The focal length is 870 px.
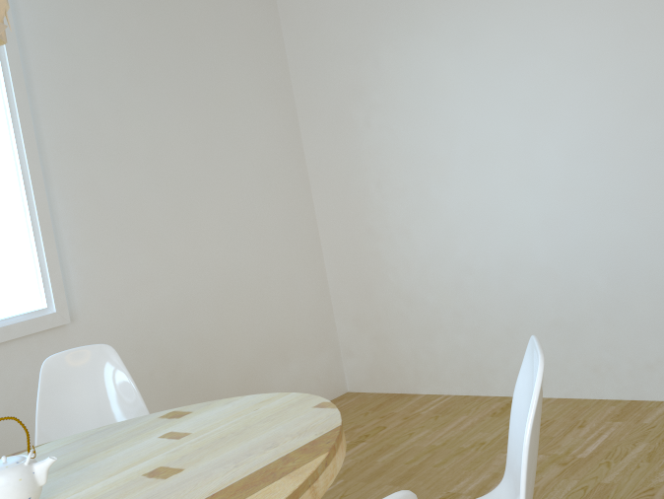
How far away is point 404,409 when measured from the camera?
16.0 feet

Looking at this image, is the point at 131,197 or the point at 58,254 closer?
the point at 58,254

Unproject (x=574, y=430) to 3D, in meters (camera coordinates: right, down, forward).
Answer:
(1.10, 0.82, 4.08)

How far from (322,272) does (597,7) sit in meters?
2.22

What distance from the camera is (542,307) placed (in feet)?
15.0

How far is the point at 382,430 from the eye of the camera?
4.57 metres

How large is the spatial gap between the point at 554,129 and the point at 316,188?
156cm

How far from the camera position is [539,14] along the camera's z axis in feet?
14.1

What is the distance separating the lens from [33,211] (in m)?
3.81

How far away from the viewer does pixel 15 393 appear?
3710 millimetres

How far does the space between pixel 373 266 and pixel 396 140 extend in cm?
77

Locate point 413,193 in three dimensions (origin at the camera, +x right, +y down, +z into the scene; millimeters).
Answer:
(454, -314, 4918)

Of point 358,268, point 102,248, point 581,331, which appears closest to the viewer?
point 102,248

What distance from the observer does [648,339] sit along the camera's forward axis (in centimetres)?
427

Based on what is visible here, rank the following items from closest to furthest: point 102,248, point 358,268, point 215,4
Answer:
point 102,248 < point 215,4 < point 358,268

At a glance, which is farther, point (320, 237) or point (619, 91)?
point (320, 237)

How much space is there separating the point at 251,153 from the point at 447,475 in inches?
84.6

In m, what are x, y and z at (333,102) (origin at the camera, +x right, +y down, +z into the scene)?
(0.01, -0.87, 5.14)

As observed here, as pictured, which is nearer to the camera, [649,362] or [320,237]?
[649,362]

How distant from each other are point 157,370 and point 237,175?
1.21 meters

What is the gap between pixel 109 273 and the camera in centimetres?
414

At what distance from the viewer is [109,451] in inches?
91.5

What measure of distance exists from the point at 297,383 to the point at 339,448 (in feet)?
9.94
